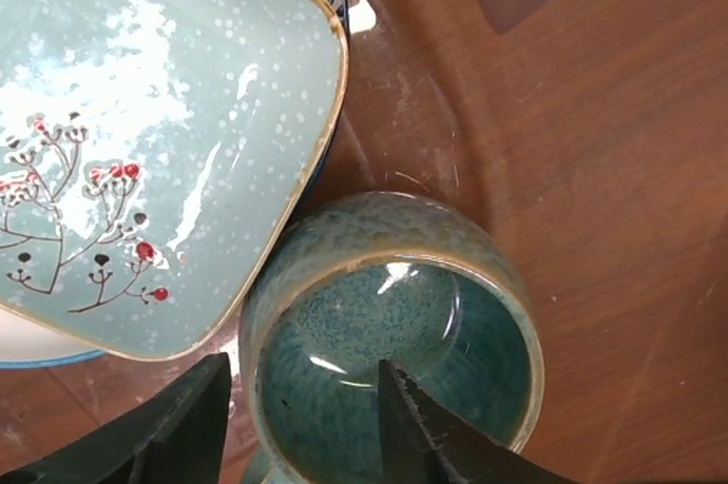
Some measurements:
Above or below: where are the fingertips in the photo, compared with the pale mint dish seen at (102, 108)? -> below
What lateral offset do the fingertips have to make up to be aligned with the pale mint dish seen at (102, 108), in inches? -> left 2.6 inches
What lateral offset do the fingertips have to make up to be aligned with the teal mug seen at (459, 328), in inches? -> right 2.5 inches
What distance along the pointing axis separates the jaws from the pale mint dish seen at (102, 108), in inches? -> about 3.2 inches
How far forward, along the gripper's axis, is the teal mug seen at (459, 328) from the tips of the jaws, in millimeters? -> about 64 millimeters
